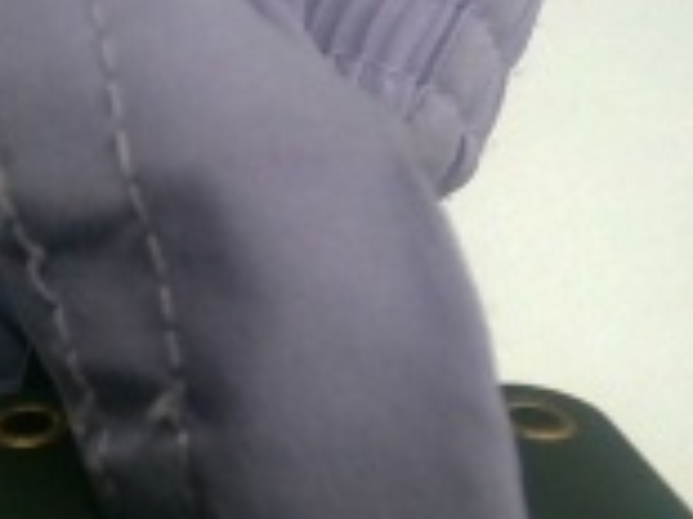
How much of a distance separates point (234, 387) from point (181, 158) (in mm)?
16

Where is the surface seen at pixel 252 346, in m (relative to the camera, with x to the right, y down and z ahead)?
(-0.007, 0.006, 0.067)

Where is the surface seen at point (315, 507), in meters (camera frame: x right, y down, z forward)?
(-0.002, 0.017, 0.065)

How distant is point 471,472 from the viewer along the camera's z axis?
0.068 metres

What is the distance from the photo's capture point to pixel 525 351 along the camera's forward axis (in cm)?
28.1

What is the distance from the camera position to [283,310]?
0.221ft

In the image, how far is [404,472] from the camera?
0.067 meters

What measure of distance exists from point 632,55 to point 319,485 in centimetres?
30.5

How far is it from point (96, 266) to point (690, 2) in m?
0.340

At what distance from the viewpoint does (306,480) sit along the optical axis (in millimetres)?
66

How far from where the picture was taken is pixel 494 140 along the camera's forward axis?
0.306 metres

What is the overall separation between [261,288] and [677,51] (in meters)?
0.317

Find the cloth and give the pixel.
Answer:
(239, 319)

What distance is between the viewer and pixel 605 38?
0.343 metres

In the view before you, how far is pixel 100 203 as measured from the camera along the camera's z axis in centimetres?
6.7
